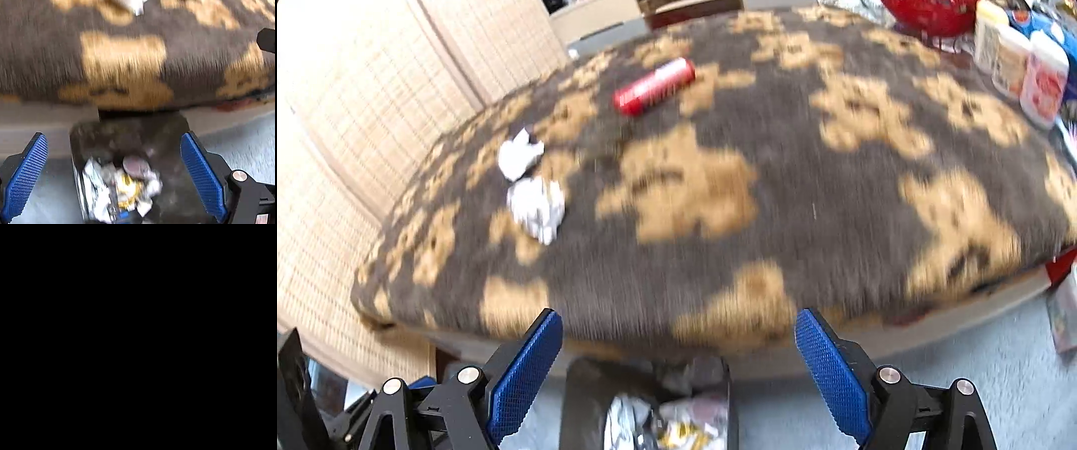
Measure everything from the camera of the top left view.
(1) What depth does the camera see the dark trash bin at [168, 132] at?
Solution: 33.3cm.
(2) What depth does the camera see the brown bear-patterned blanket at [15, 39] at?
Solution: 15.1cm.
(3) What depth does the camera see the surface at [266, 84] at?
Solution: 31.0cm.
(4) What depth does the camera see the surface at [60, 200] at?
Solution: 44.5cm.
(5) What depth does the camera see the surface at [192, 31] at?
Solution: 21.1cm.
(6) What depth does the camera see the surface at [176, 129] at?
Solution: 33.9cm.
